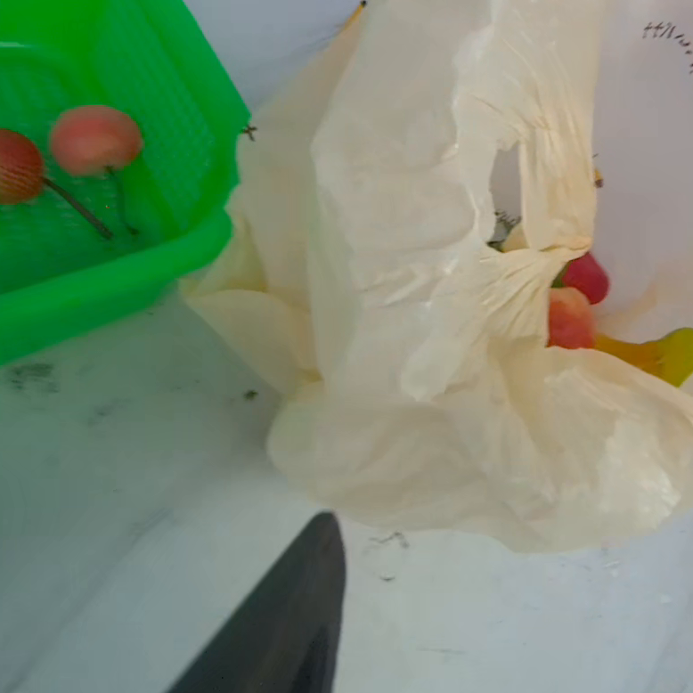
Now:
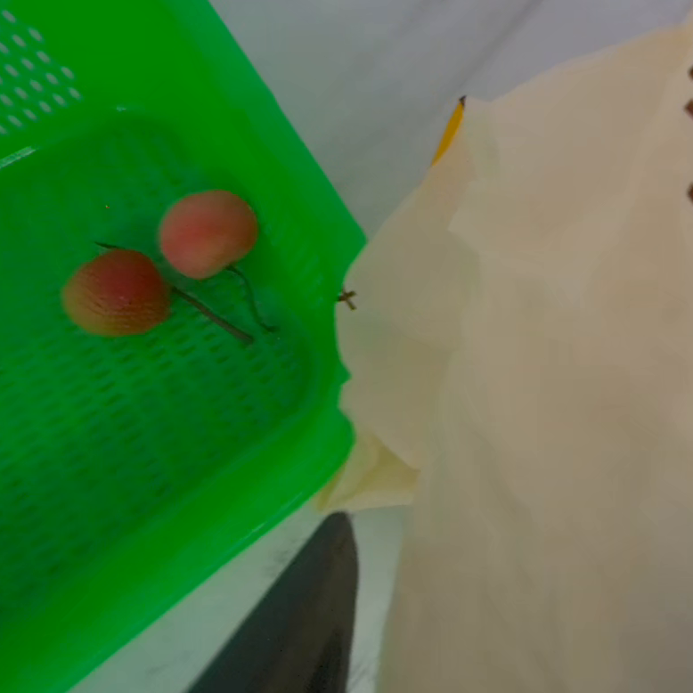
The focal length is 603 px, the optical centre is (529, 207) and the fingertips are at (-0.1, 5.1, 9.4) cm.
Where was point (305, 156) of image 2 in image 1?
[215, 60]
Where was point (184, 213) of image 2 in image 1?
[77, 115]
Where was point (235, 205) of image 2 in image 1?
[124, 120]
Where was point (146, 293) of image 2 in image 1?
[30, 164]
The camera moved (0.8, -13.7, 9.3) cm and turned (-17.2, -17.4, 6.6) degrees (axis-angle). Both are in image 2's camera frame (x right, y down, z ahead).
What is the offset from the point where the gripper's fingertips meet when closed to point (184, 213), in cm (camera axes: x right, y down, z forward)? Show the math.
In image 1: (77, 115)
Lens distortion: small
Corrected for the turn = (77, 115) rotated by (17.2, 17.4, -6.6) degrees = (278, -13)
Shift in y = -13 − 213 = -226 px
Pixels from centre = -13 − 207 = -220 px
Depth = (focal length × move down − pixels from centre × move ahead) / shift = (603 × (-13.7) − (-220) × 9.3) / (-226) = (-8261.1 − (-2046)) / (-226) = -6215.1 / (-226) = 27.5 cm
Right of the camera = (x − centre x) × depth / focal length = (184 − 529) × 27.5 / 603 = -15.7 cm
Down from the camera = (y − centre y) × depth / focal length = (213 − 207) × 27.5 / 603 = 0.3 cm
From the fingertips = (right, down, depth) − fingertips = (-15.7, 0.3, 27.5) − (-0.1, 5.1, 9.4) = (-15.6, -4.8, 18.1) cm
Would closing now pinch that exact spot? no
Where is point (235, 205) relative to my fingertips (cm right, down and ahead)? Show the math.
In image 1: (124, 120)
Lens distortion: small
Corrected for the turn = (124, 120) rotated by (17.2, 17.4, -6.6) degrees = (315, -16)
Shift in y = -16 − 205 = -221 px
Pixels from centre = -16 − 207 = -223 px
Depth = (focal length × move down − pixels from centre × move ahead) / shift = (603 × (-13.7) − (-223) × 9.3) / (-221) = (-8261.1 − (-2073.9)) / (-221) = -6187.2 / (-221) = 28.0 cm
Right of the camera = (x − centre x) × depth / focal length = (235 − 529) × 28.0 / 603 = -13.7 cm
Down from the camera = (y − centre y) × depth / focal length = (205 − 207) × 28.0 / 603 = -0.1 cm
From the fingertips = (right, down, depth) − fingertips = (-13.7, -0.1, 28.0) − (-0.1, 5.1, 9.4) = (-13.6, -5.2, 18.6) cm
Would closing now pinch that exact spot? no
